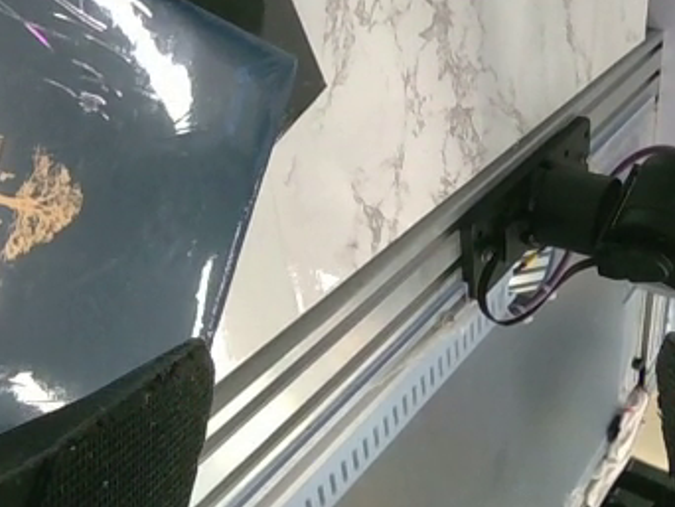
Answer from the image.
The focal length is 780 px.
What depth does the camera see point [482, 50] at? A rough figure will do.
19 in.

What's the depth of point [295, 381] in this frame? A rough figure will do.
17 in.

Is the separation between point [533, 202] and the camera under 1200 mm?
Yes.

